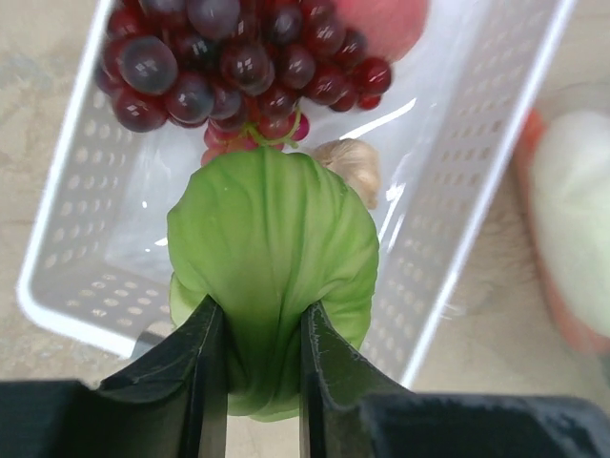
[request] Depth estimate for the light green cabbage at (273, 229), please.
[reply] 12.5 centimetres
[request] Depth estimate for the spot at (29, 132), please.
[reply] 27.1 centimetres
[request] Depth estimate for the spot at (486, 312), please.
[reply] 30.9 centimetres
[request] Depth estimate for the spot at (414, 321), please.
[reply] 23.1 centimetres
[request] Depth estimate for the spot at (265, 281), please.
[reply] 12.3 centimetres
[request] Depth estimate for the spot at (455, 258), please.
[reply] 21.4 centimetres
